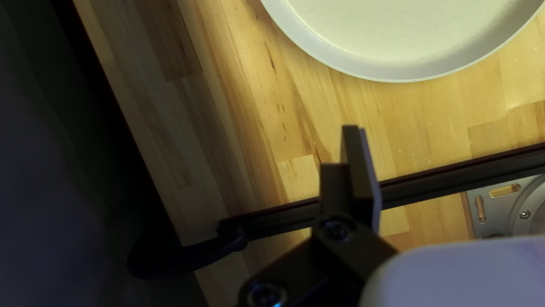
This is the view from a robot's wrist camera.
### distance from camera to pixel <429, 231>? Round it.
Approximately 44 centimeters

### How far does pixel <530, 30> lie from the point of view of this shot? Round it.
Approximately 36 centimeters

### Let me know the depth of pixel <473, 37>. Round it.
Approximately 36 centimeters

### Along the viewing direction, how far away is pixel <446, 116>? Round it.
Approximately 39 centimeters

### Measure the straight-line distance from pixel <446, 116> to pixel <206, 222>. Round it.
Approximately 25 centimeters

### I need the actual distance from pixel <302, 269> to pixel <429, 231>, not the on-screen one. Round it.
Approximately 37 centimeters

